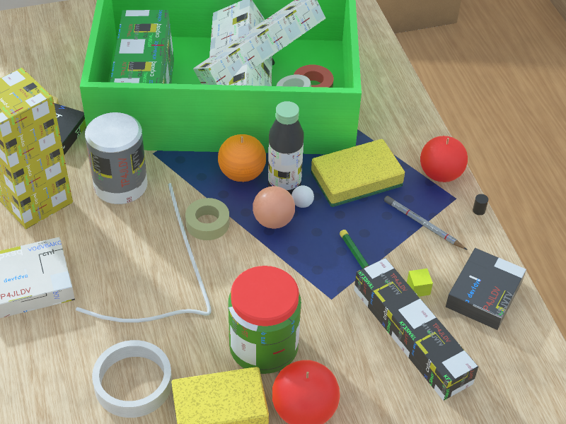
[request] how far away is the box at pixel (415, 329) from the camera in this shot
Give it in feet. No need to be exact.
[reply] 4
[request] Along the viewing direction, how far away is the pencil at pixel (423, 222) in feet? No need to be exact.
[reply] 5
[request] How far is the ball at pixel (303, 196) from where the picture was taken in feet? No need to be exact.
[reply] 5
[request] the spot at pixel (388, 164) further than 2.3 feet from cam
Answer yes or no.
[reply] Yes.
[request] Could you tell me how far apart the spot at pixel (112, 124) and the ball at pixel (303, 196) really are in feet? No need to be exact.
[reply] 1
